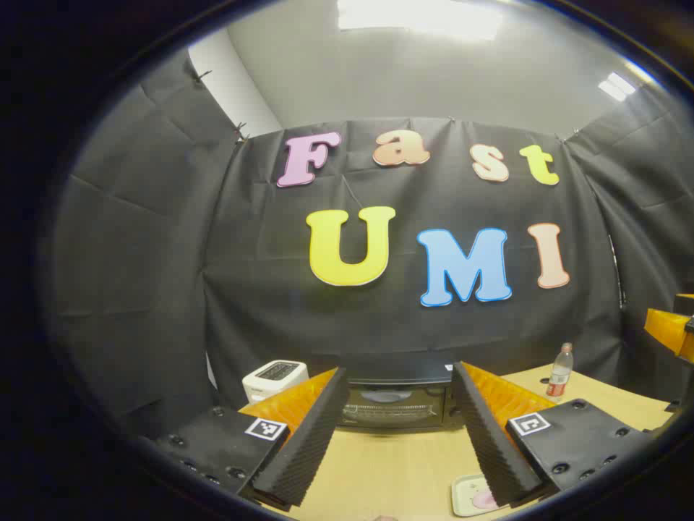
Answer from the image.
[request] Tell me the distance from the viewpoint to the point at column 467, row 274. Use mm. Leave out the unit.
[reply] 780
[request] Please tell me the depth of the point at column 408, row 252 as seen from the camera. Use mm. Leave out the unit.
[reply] 837
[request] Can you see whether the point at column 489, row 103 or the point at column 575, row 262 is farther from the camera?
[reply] point at column 489, row 103
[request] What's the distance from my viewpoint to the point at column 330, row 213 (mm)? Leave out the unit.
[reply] 929
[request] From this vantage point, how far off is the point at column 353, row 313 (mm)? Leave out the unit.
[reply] 831
